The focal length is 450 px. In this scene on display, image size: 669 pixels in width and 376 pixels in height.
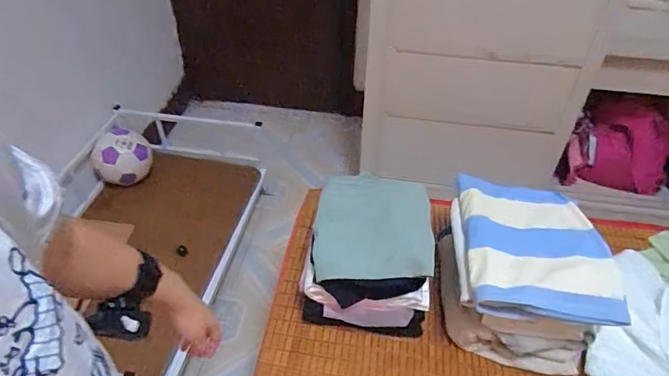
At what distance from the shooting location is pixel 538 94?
155.7cm

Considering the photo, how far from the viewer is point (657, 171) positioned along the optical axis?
6.300 feet

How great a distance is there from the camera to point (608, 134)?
193.3 centimetres

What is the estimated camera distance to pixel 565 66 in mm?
1481

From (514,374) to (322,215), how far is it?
1.556 feet

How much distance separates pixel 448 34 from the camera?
59.16 inches

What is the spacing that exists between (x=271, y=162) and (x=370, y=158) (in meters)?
0.440

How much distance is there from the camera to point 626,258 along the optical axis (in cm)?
104.7

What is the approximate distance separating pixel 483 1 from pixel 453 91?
34.1 cm

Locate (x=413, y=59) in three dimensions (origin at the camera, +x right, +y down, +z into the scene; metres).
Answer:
(0.281, -0.460, 1.625)

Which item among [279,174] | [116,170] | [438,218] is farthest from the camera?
[279,174]

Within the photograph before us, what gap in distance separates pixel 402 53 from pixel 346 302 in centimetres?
107.3

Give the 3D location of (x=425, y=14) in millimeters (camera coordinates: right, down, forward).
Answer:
(299, -570, 1495)

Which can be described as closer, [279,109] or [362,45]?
[362,45]

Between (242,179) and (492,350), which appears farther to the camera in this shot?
(242,179)

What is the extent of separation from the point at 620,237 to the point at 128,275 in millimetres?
1166

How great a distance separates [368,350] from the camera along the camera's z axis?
89.9cm

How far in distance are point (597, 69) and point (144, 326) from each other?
5.025 ft

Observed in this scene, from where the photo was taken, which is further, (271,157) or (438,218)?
(271,157)

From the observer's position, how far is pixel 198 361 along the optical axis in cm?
139.9

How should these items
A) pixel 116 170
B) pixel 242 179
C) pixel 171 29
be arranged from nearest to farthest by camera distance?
pixel 116 170 < pixel 242 179 < pixel 171 29

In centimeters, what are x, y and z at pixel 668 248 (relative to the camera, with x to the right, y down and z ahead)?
(81.2, 14.7, 112.4)

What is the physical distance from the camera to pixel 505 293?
755 millimetres
